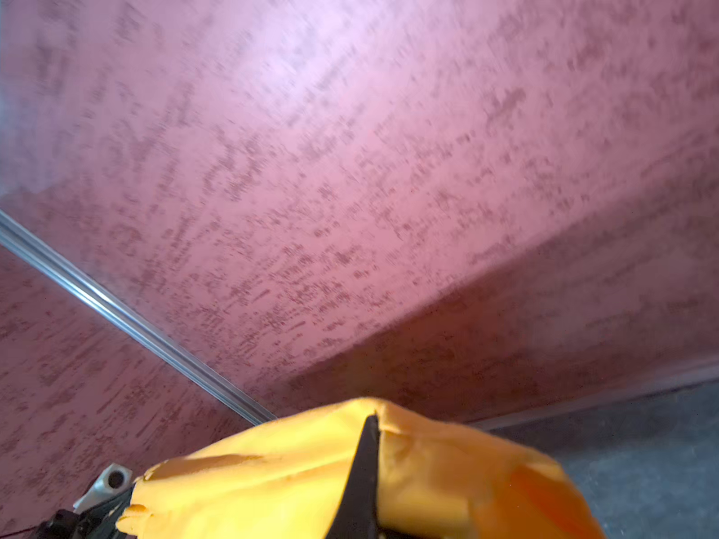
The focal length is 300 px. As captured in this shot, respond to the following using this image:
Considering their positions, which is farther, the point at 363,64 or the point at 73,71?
the point at 73,71

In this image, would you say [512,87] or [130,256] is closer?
[512,87]

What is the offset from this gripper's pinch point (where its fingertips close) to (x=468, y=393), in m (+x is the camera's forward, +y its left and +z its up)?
(0.492, -0.209, -0.178)

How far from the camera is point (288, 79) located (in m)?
0.345

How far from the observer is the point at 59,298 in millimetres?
693

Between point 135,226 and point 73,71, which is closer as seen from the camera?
point 73,71

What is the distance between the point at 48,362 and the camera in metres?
0.639

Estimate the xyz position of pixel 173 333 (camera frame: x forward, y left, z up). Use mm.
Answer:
(738, 431, -139)

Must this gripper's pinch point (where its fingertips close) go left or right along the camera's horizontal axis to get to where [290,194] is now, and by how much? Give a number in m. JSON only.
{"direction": "left", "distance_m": 0.100}

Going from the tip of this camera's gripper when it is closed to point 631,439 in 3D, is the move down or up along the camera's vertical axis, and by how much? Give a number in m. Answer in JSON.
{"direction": "down", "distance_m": 0.181}

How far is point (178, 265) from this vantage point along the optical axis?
1.926 ft

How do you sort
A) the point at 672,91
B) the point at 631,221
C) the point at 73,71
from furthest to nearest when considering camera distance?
the point at 73,71 > the point at 631,221 > the point at 672,91

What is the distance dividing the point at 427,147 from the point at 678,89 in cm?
23.7

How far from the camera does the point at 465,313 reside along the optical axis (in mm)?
474

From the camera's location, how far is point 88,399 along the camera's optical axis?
2.139ft

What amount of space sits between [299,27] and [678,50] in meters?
0.357

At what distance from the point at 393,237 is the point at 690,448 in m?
0.459

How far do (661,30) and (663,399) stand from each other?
447mm

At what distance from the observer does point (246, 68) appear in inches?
13.79

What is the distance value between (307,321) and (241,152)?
300 mm

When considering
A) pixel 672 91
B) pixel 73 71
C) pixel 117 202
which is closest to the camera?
pixel 672 91

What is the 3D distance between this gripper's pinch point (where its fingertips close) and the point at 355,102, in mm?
334

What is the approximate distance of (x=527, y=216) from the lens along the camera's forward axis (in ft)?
1.193

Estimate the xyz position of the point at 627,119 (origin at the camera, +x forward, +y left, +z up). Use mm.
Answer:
(285, -269, 141)

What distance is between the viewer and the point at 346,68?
1.063 feet

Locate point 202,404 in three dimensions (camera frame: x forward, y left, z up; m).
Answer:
(0.784, 0.386, -0.314)

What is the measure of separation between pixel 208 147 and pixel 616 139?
1.602 ft
